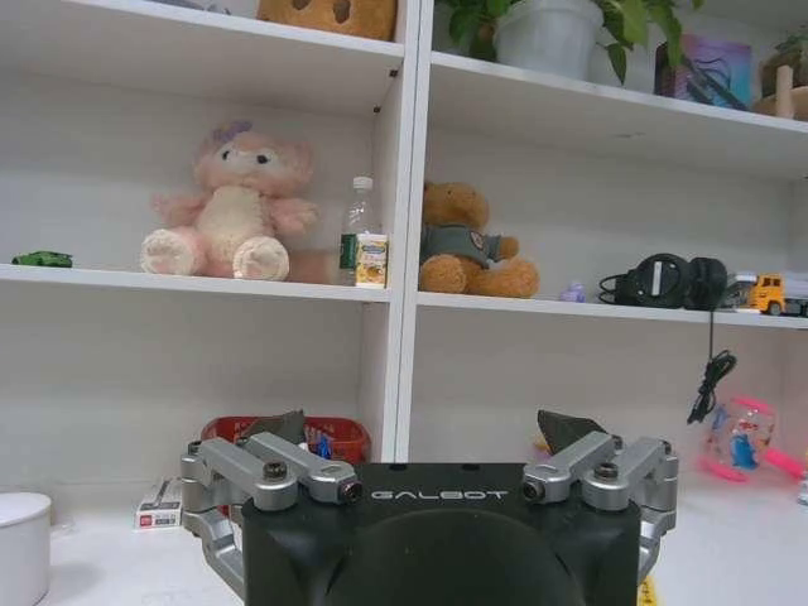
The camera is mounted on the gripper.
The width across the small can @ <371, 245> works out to 44 mm.
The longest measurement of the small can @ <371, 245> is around 77 mm.
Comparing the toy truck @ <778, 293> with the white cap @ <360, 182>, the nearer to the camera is the white cap.
